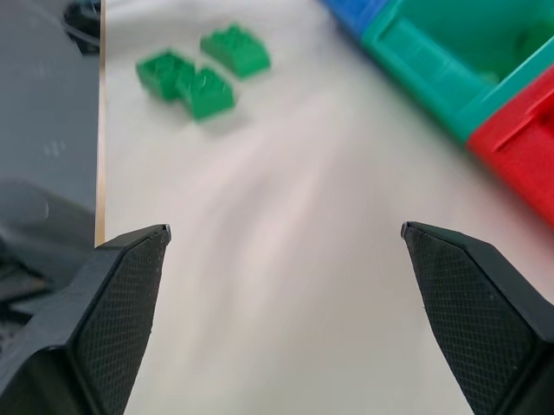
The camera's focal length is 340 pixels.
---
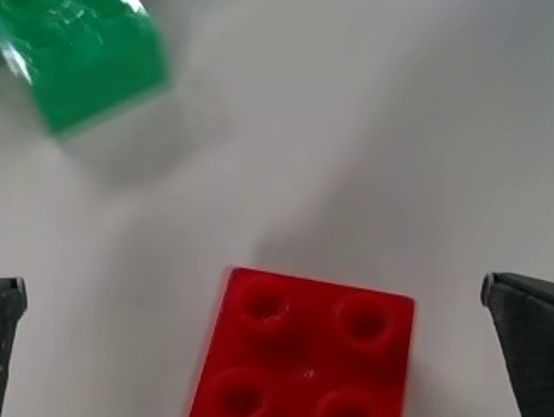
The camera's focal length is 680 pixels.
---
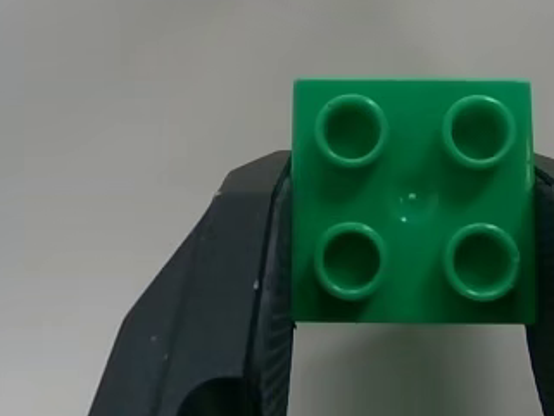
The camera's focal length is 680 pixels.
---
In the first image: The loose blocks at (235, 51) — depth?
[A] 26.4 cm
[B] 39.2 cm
[A]
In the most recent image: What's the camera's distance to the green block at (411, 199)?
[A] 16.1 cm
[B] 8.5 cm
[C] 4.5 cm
[B]
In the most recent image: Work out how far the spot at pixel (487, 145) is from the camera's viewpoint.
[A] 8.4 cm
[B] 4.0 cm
[A]
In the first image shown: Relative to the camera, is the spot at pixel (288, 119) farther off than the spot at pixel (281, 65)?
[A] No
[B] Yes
[A]
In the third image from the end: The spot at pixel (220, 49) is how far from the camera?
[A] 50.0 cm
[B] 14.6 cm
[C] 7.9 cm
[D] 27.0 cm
[D]
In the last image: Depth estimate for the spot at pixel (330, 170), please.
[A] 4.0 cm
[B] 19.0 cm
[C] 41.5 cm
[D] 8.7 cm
[D]
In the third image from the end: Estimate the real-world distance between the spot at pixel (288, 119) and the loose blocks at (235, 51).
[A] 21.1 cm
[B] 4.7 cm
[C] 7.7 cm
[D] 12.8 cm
[C]
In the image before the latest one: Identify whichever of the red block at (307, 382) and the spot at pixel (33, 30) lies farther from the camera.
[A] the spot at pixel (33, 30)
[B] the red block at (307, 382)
[A]
